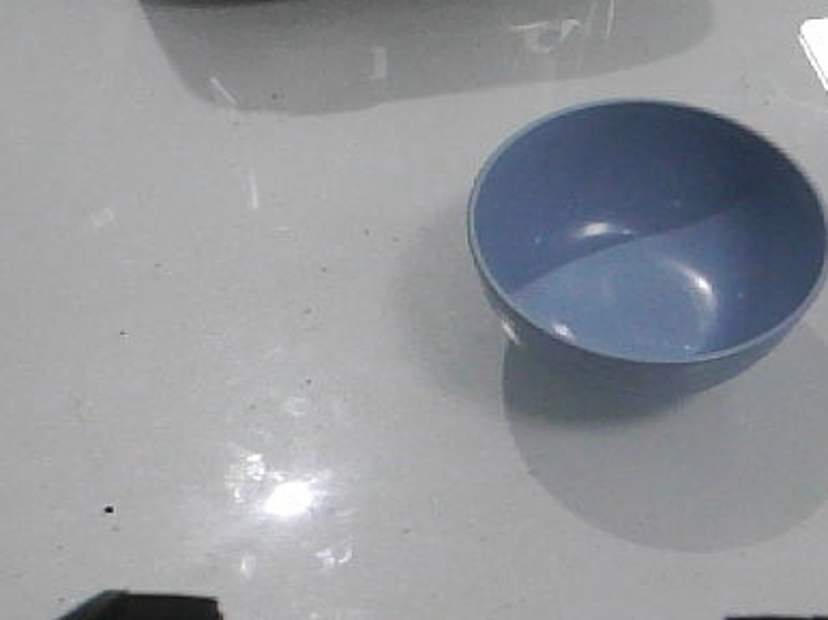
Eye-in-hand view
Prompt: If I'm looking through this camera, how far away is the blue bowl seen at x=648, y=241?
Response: Maybe 45.4 centimeters.

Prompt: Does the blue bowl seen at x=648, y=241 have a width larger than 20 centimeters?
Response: No

